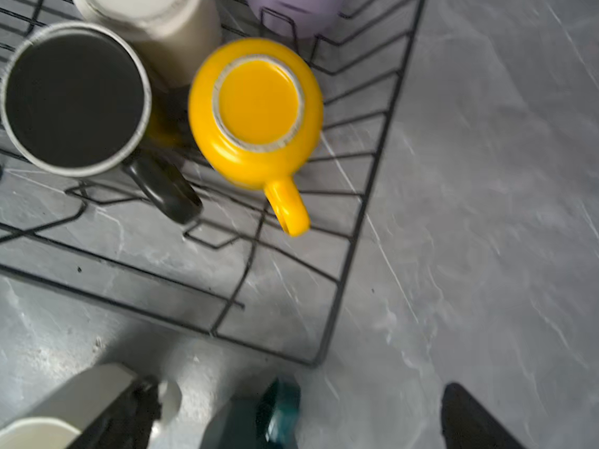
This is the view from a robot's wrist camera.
Point (352, 311) lies at roughly 330 millimetres from the camera.
Point (70, 345) and point (59, 246) sit about 80 millimetres from each other.
Point (550, 155) and point (352, 311) sit about 240 millimetres from each other.
The estimated depth of point (59, 246) from the camera is 301 millimetres.
Point (70, 345) sits 305 millimetres from the camera.
